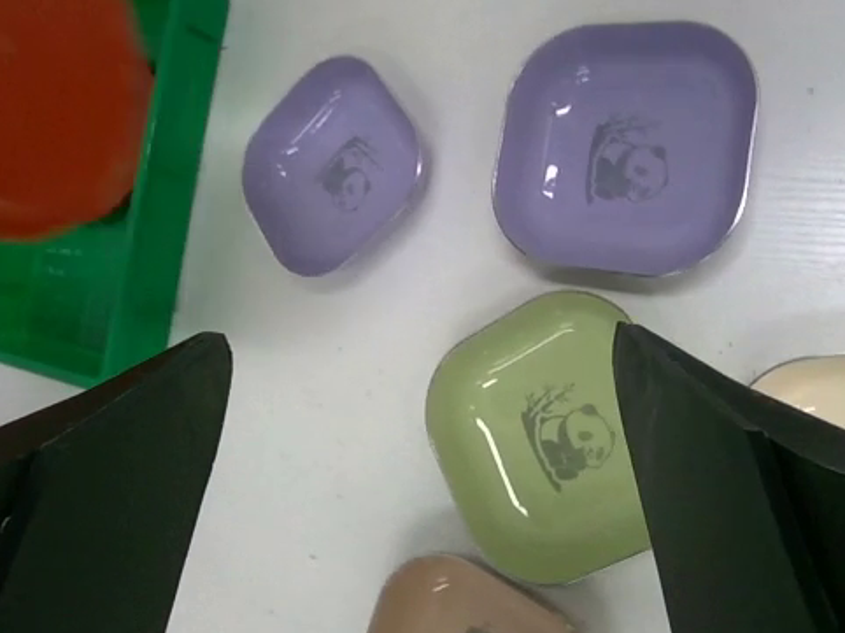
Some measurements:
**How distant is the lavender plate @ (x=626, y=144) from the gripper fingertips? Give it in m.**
Around 0.30 meters

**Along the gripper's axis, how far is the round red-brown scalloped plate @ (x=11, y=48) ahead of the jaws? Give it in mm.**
Around 198 millimeters

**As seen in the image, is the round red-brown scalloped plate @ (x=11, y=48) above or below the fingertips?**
Above

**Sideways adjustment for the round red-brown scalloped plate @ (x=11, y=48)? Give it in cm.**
20 centimeters to the left

